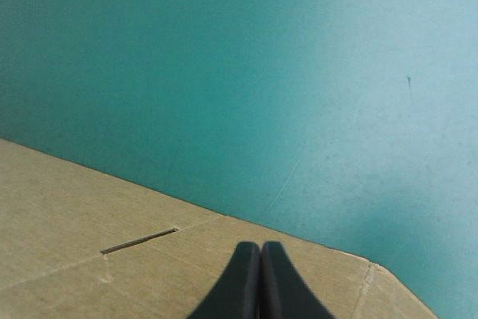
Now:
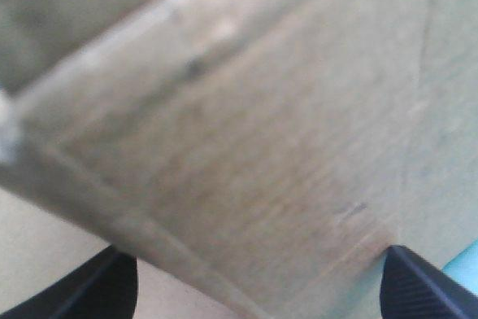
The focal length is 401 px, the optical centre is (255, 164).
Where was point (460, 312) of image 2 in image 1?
on the gripper
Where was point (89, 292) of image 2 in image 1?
on the gripper
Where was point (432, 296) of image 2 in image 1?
on the gripper
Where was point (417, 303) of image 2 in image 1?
on the gripper
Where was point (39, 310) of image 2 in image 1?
on the gripper
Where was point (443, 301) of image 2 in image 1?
on the gripper
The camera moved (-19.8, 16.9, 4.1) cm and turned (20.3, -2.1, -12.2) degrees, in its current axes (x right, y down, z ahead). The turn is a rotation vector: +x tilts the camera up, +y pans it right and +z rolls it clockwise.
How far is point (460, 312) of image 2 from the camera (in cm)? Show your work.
In image 1: it moves with the camera, so can't triangulate
Depth by eye ≈ 8.3 cm
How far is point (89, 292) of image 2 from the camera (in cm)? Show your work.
In image 1: it moves with the camera, so can't triangulate
Depth by eye ≈ 9.1 cm
